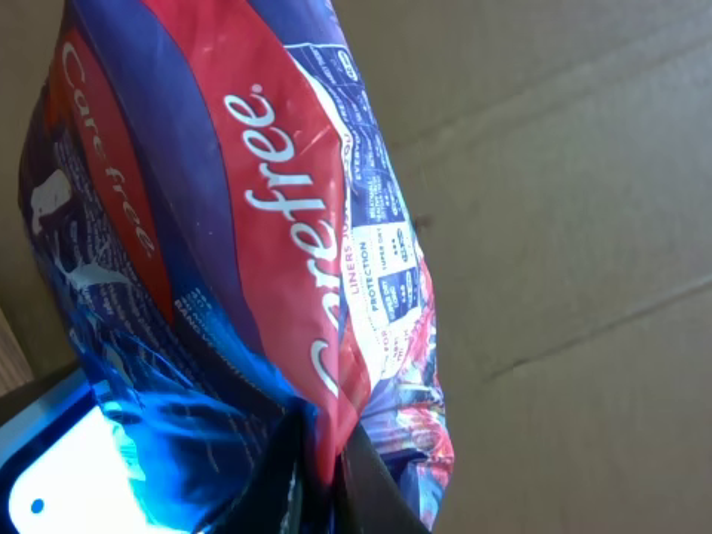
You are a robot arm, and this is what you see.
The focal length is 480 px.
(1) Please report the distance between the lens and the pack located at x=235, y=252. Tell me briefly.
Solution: The pack located at x=235, y=252 sits 8.4 cm from the camera.
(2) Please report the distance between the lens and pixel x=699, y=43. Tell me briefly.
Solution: Pixel x=699, y=43 sits 28.0 cm from the camera.
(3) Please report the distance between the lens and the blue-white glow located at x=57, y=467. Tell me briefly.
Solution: The blue-white glow located at x=57, y=467 sits 14.1 cm from the camera.
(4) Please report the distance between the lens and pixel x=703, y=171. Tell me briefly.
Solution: Pixel x=703, y=171 sits 28.5 cm from the camera.
